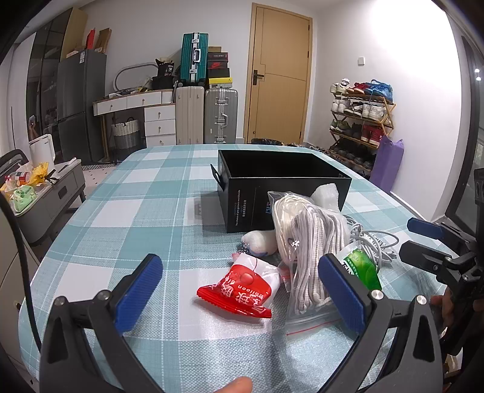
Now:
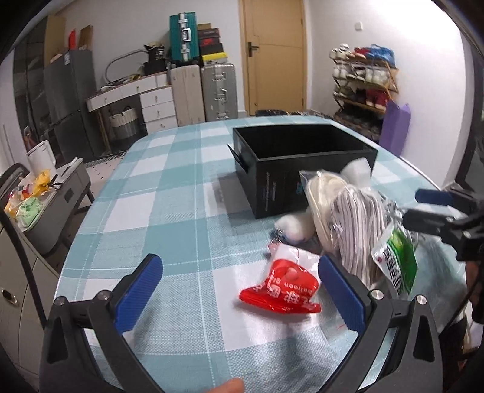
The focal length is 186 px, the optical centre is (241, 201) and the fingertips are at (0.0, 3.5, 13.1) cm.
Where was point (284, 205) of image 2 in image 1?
[253, 222]
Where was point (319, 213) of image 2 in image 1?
[281, 229]
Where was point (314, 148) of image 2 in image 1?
[288, 173]
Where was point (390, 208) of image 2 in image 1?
[355, 231]
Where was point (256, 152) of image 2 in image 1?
[230, 171]
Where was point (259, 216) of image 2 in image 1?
[230, 230]
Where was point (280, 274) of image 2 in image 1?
[236, 277]
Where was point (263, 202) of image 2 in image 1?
[234, 218]
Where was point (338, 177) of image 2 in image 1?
[305, 200]
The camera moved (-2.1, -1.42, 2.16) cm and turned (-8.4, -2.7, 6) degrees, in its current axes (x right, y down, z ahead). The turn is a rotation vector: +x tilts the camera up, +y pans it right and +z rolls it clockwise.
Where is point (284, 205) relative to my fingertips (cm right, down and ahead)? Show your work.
In image 1: (253, 222)
Lens distortion: small
With the camera's turn undone = (253, 222) rotated by (8.4, 2.7, -6) degrees = (262, 193)
Shift in x = 262 - 284 = -22 px
Pixels from centre = 262 - 241 = 21 px
Depth = (focal length * move right - pixels from centre * move ahead) / shift = (186 * (-2.1) - 21 * 2.16) / (-22) = (-390.6 - 45.36) / (-22) = -435.96 / (-22) = 19.8 cm
Right of the camera = (x - centre x) * depth / focal length = (284 - 241) * 19.8 / 186 = 4.6 cm
Down from the camera = (y - centre y) * depth / focal length = (205 - 201) * 19.8 / 186 = 0.4 cm
From the fingertips = (right, down, depth) - fingertips = (4.6, 0.4, 19.8) - (0.0, 3.5, 13.1) = (4.6, -3.1, 6.7) cm
Between the fingers? no
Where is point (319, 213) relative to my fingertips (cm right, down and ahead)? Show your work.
In image 1: (281, 229)
Lens distortion: too large to triangulate
Estimated depth: about 15.5 cm
Right of the camera: about 7.0 cm
Down from the camera: about 1.1 cm
From the fingertips = (right, down, depth) - fingertips = (7.0, 1.1, 15.5) - (0.0, 3.5, 13.1) = (7.0, -2.4, 2.4) cm
Between the fingers? no
